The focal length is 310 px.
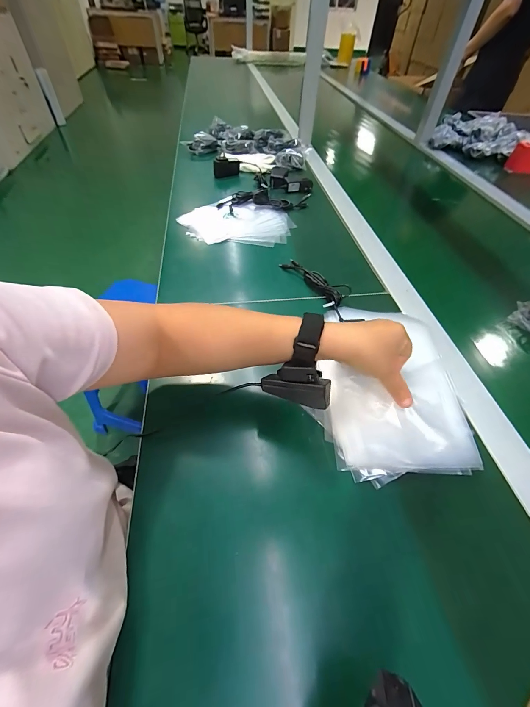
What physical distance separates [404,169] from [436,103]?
220mm

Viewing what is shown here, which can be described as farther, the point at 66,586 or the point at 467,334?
the point at 467,334

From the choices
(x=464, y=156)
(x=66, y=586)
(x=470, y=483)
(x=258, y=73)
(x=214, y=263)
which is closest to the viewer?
(x=66, y=586)

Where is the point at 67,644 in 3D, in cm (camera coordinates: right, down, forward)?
(-11.8, 17.1, 20.0)

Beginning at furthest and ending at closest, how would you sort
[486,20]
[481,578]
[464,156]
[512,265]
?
[486,20] > [464,156] > [512,265] > [481,578]

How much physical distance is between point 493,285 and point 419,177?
1.636 ft

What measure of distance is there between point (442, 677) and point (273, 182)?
0.853 m

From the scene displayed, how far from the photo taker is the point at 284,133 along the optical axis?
3.036 feet

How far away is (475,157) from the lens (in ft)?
3.204

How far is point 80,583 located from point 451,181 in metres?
1.405

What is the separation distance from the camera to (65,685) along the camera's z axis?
0.591 feet

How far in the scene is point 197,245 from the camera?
60.1 centimetres

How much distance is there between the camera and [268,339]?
13.11 inches

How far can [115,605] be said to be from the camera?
23.5cm

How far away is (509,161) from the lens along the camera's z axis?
3.051 ft

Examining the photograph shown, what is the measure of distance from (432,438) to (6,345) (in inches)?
15.55

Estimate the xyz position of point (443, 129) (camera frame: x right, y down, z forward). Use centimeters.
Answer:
(63.6, -80.2, 101.3)

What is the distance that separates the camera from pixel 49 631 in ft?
0.634

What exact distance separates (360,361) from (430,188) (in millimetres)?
1154

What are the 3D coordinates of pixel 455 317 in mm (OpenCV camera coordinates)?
(624, -129, 996)

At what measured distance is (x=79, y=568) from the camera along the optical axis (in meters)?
0.199

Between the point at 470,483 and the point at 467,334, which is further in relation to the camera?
the point at 467,334

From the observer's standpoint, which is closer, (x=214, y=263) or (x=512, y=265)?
(x=214, y=263)
